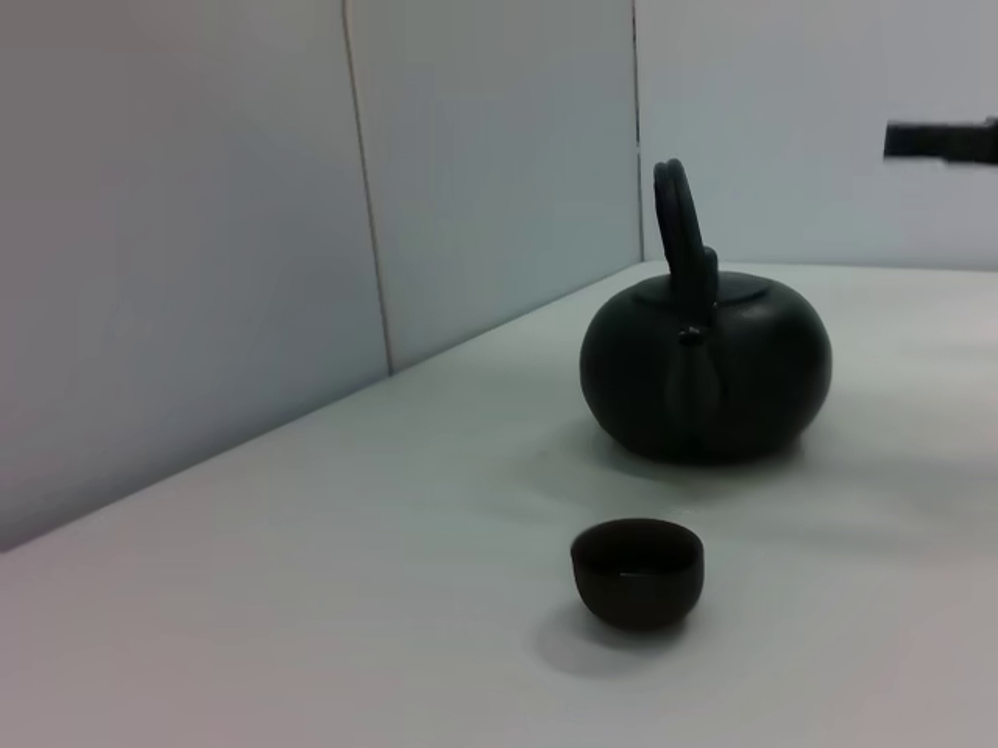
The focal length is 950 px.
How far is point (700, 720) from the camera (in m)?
0.312
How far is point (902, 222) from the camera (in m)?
0.861
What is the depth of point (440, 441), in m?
0.572
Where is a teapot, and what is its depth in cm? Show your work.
Position in the image: (705, 365)
Opposite edges: (598, 420), (755, 276)
Size in pixels = sqrt((755 - 598)**2 + (420 - 276)**2) = 213 px
Actual size ~ 11.2 cm
Distance = focal length * actual size / size in pixels = 950 * 11.2 / 213 = 50.0 cm
